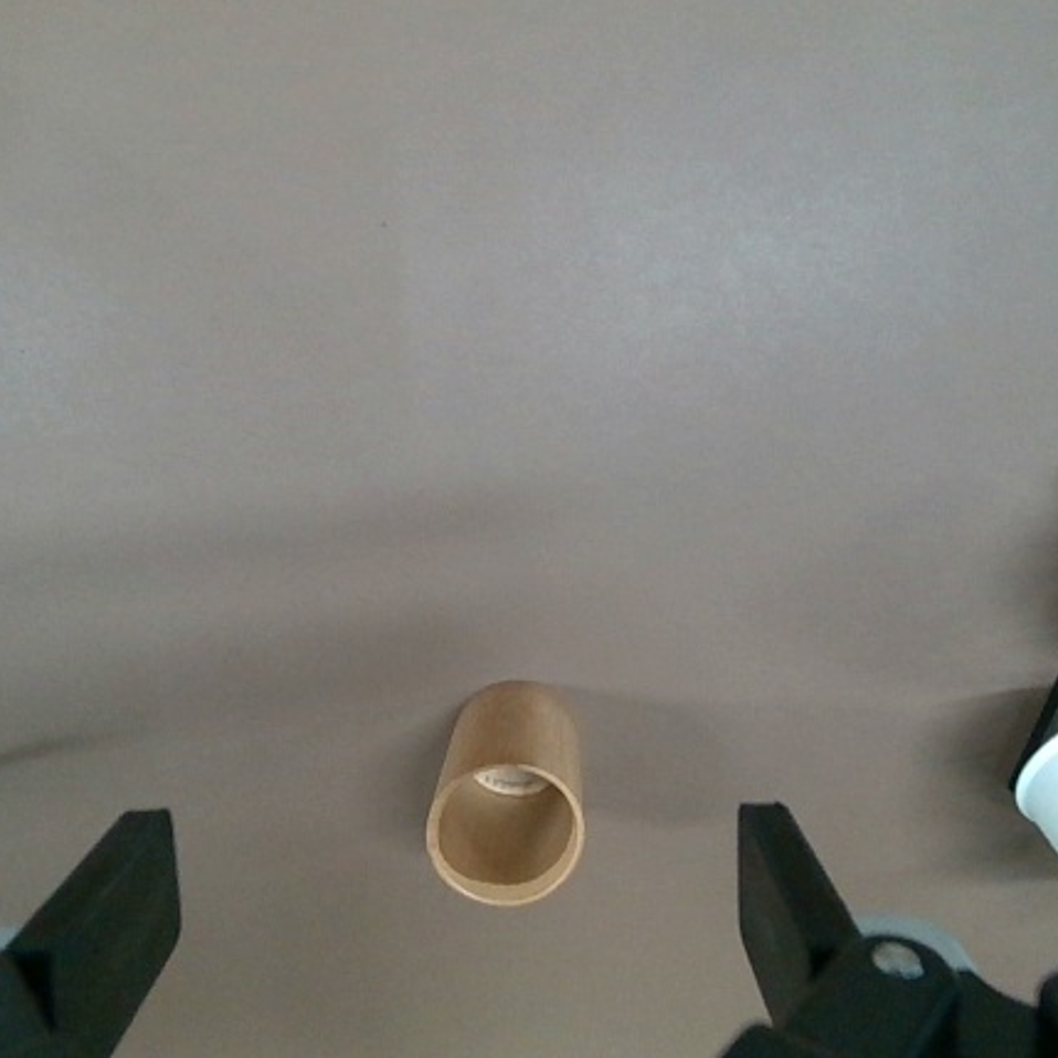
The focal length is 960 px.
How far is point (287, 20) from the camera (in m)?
0.569
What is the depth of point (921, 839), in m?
0.612
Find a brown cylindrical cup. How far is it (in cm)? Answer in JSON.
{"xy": [504, 829], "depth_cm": 56.1}
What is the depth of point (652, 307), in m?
0.580
